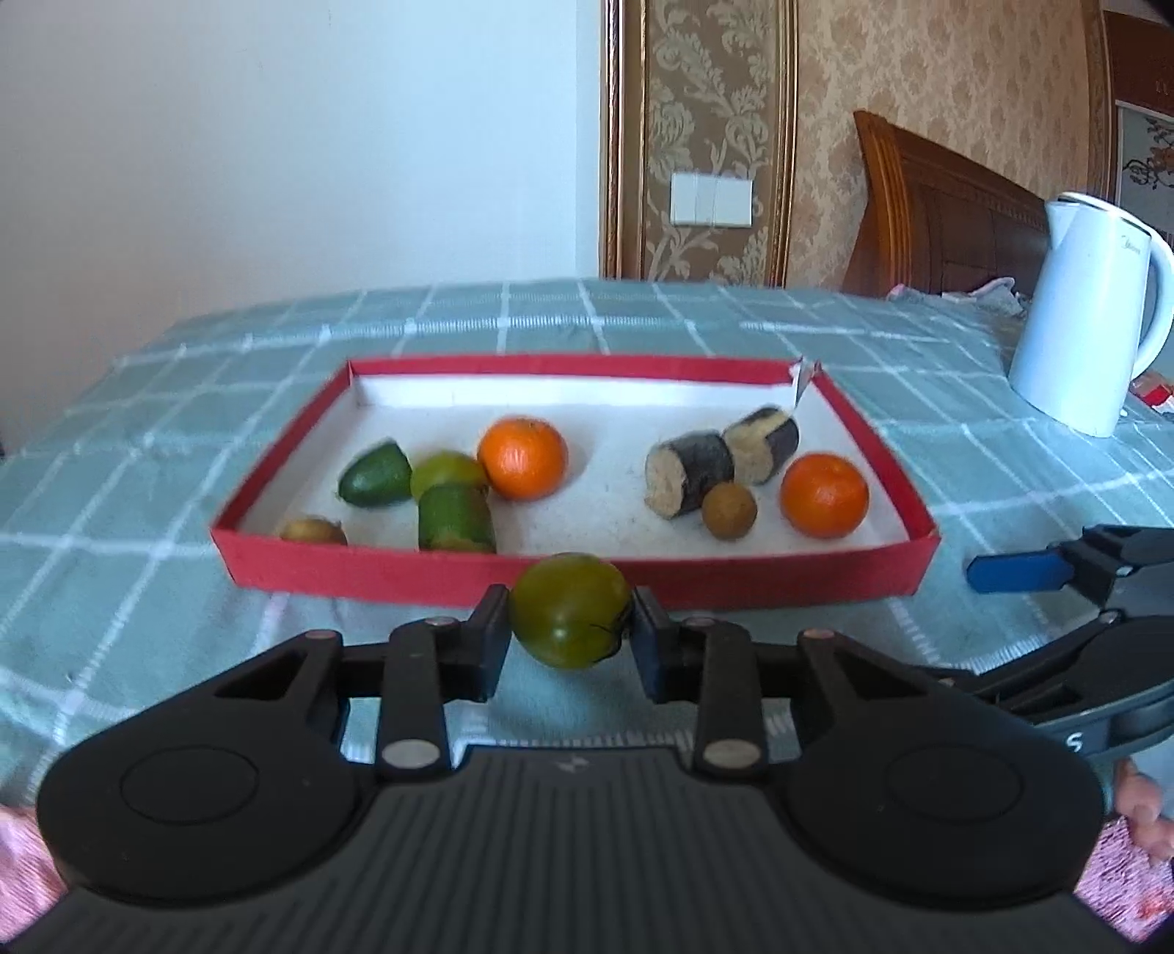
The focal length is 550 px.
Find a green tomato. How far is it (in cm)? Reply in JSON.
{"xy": [569, 604], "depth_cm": 13.3}
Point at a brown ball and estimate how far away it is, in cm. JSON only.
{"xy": [727, 508], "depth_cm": 23.9}
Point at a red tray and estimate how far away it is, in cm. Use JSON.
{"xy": [613, 405], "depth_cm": 35.8}
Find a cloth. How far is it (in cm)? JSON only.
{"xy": [119, 604], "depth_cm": 19.3}
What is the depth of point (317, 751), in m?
0.057
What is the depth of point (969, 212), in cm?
107.0
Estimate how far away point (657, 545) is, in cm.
24.7
